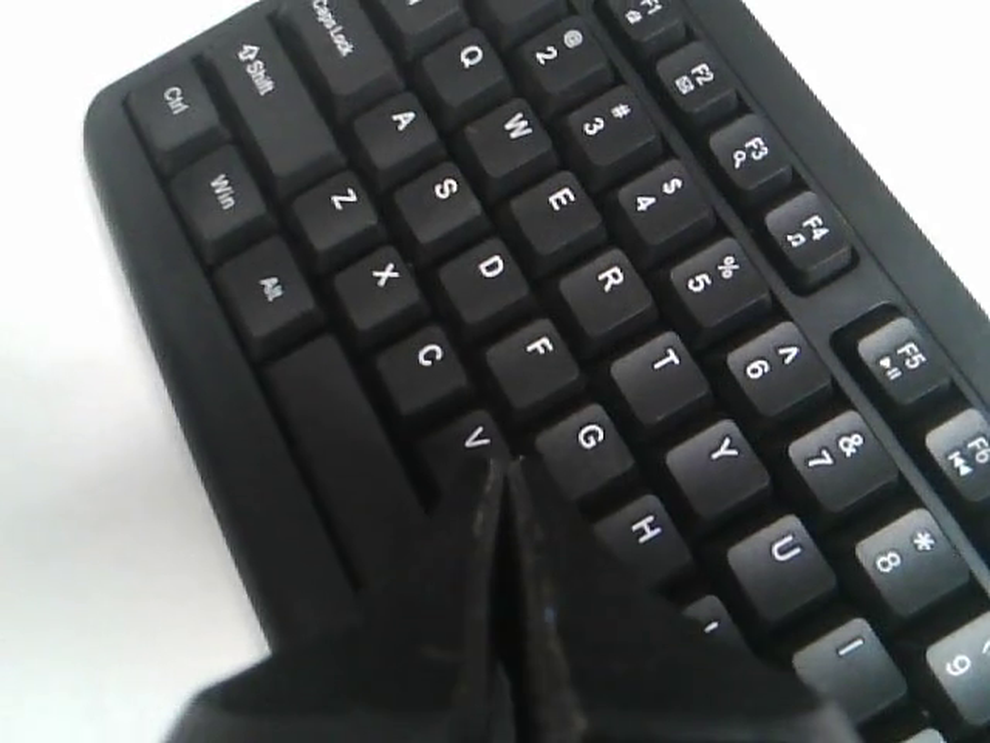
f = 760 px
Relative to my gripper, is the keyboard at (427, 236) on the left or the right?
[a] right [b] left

[b] left

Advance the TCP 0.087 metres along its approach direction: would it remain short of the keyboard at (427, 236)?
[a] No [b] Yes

[a] No

